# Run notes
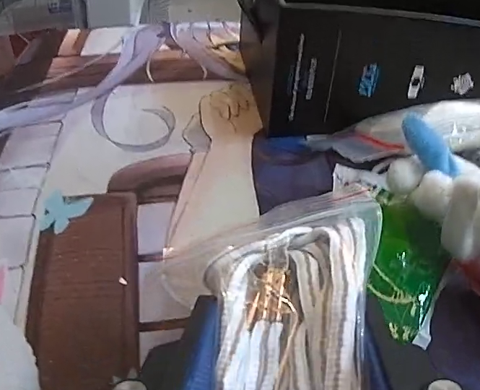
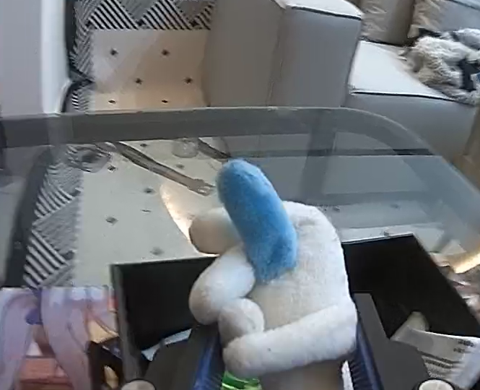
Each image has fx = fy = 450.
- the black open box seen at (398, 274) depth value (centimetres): 25.9
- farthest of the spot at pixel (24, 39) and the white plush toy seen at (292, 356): spot at pixel (24, 39)
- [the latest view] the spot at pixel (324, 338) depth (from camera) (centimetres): 9.6
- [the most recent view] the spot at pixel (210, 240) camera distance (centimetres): 12.2
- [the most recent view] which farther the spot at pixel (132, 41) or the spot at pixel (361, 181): spot at pixel (132, 41)
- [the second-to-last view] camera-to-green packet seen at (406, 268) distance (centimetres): 14.7
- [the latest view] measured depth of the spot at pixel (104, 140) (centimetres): 47.8
